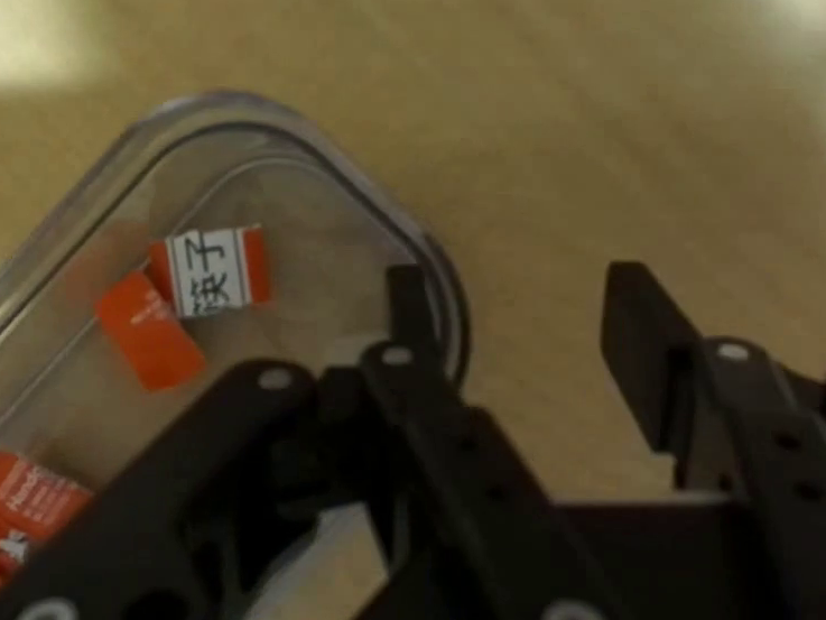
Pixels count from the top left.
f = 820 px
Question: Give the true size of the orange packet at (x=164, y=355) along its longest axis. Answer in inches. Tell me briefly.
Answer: Roughly 1.1 in.

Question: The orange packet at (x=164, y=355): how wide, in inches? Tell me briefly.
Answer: roughly 0.6 in

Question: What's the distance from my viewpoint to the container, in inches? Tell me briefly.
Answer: I'd say 8.3 in.

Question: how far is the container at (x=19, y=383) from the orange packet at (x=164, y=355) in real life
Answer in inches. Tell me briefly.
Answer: 1.7 in or so.

